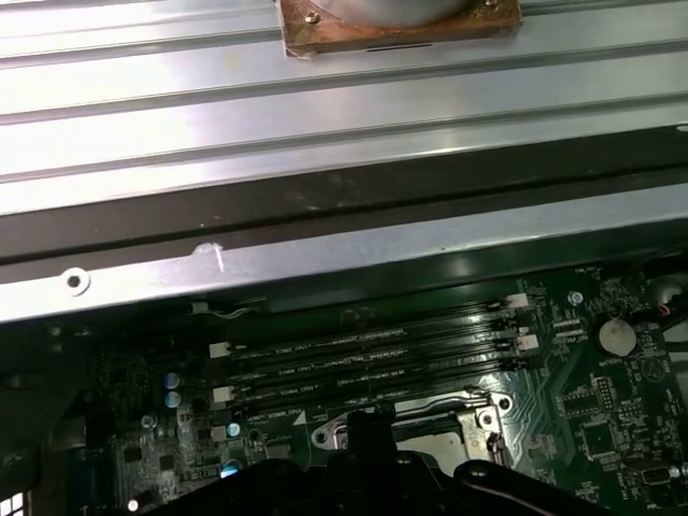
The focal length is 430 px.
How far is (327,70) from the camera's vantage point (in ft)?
0.908

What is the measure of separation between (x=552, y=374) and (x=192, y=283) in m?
0.209

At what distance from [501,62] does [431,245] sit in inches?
10.33

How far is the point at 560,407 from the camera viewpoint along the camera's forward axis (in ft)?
0.721

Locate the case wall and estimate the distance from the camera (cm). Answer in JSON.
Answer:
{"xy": [324, 259], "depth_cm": 7.6}

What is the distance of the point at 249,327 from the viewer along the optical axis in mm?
220

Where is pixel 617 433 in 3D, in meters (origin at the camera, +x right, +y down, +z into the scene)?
(0.143, 0.088, 0.218)

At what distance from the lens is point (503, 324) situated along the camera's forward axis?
219 mm

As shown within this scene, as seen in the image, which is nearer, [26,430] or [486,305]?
[26,430]

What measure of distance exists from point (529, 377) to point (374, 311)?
3.48 inches

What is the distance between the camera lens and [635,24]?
0.963ft

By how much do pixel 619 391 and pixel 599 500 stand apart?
55 mm

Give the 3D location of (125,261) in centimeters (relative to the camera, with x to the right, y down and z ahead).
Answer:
(-3.8, 0.0, 7.4)

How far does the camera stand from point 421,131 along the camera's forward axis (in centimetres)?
26.9

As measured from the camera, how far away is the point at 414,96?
27.6cm

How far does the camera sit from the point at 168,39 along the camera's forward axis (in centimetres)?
27.6

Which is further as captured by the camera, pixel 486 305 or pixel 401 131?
pixel 401 131
